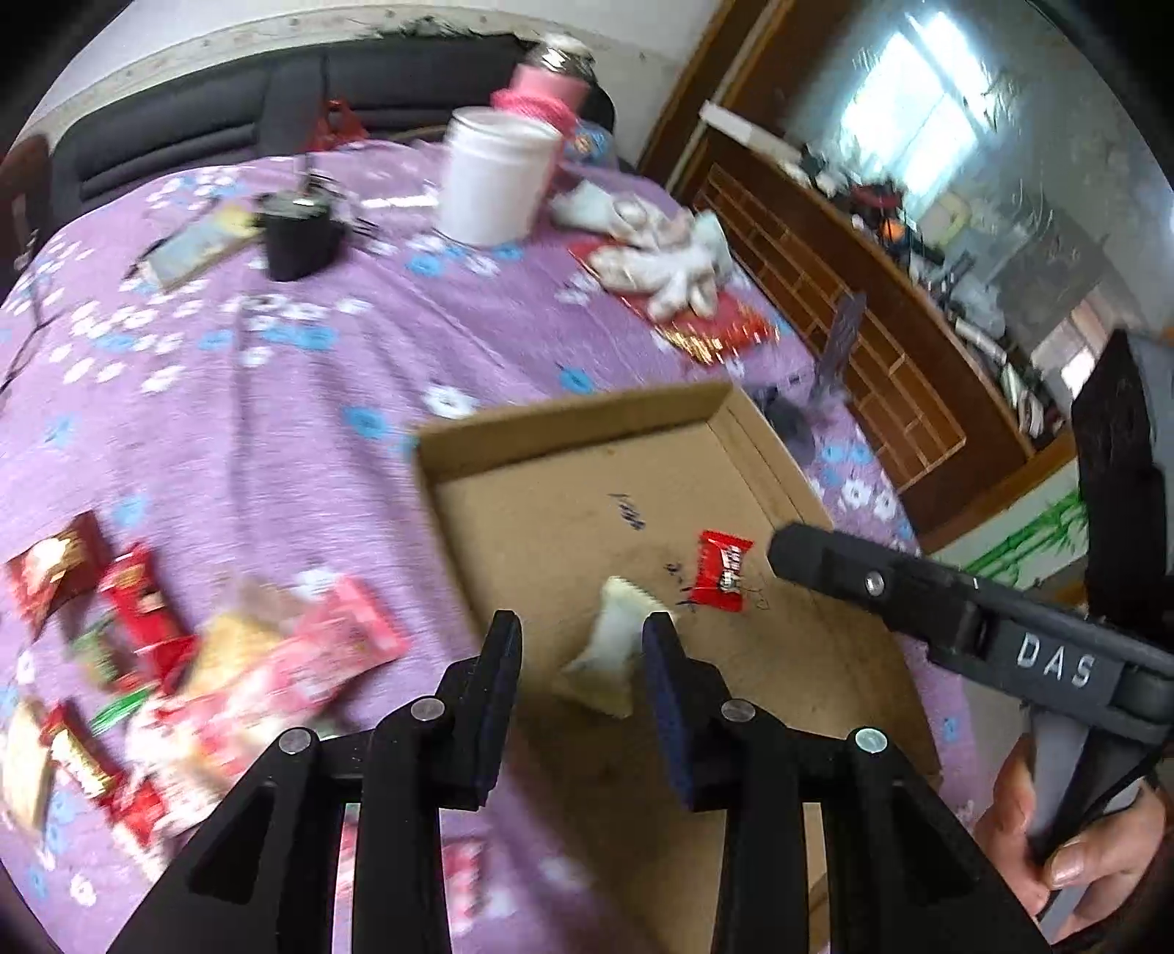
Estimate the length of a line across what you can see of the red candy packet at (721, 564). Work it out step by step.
Real size ≈ 3.9 cm
Opposite edges: (712, 607), (728, 533)
Size in pixels = sqrt((728 - 712)^2 + (607 - 533)^2) = 76 px
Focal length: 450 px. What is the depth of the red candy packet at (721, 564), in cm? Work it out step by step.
Distance = focal length * real size / size in pixels = 450 * 3.9 / 76 = 23.1 cm
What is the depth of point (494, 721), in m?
0.080
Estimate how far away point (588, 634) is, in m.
0.198
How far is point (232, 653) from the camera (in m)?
0.130
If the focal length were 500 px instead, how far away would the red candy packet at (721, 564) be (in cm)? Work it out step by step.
Distance = focal length * real size / size in pixels = 500 * 3.9 / 76 = 25.7 cm
